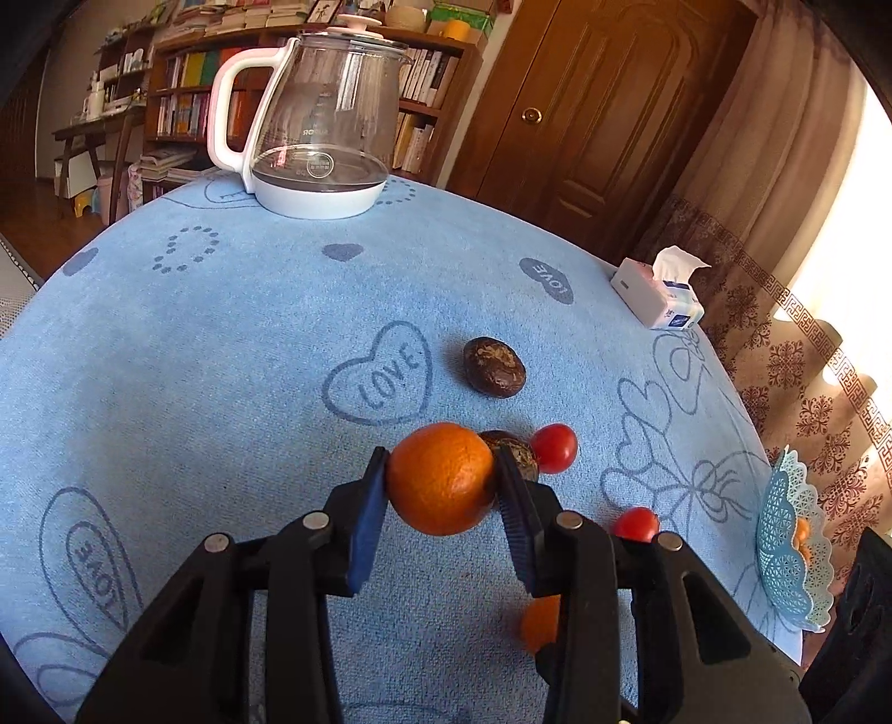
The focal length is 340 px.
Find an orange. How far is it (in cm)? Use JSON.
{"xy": [441, 488], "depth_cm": 9.7}
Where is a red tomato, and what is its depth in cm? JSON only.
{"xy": [556, 446], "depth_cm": 17.0}
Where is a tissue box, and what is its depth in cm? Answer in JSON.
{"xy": [664, 305], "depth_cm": 34.0}
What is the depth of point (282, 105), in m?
0.221
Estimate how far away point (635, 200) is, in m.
1.094
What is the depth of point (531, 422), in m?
0.206
